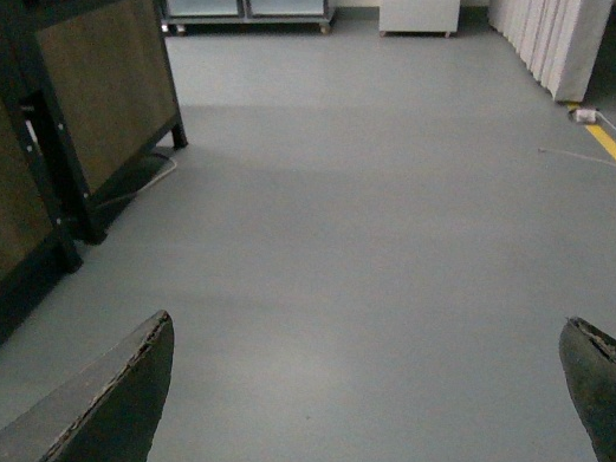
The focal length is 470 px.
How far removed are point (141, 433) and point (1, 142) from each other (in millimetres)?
1096

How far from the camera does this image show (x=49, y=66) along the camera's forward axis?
110.4 cm

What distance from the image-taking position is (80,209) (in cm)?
123.3

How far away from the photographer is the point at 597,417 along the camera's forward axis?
85mm

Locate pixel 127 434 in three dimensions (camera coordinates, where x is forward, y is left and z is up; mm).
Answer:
(82, 31, -35)

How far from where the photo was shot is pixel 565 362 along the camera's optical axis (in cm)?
9.6

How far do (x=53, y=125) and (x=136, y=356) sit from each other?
3.964 feet

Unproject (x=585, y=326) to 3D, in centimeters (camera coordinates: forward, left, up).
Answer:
(9.1, -5.5, -1.9)

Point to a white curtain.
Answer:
[557,7]

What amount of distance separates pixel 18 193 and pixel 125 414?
1118 mm

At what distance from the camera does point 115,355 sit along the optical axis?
0.275ft

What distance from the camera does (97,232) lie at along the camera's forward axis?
1.282 metres

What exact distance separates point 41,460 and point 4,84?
3.744 feet

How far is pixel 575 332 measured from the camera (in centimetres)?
9.2

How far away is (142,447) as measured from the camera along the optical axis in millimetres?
87

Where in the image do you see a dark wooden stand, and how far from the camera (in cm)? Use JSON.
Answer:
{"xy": [54, 114], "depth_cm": 112.1}
